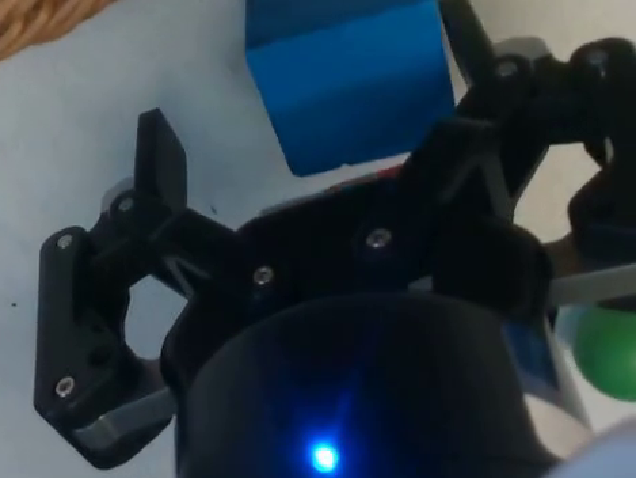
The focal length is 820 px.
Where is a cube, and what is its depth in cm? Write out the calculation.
Location: (350, 40)
Opposite edges: (251, 73), (440, 19)
Span in pixels = sqrt((440 - 251)^2 + (73 - 19)^2) = 197 px
Physical span ≈ 4.9 cm
Depth = focal length * physical span / span in pixels = 820 * 4.9 / 197 = 20.4 cm
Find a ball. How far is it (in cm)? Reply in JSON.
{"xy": [602, 346], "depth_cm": 32.9}
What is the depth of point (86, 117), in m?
0.299
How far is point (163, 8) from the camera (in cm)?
26.6
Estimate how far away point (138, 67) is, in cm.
28.2
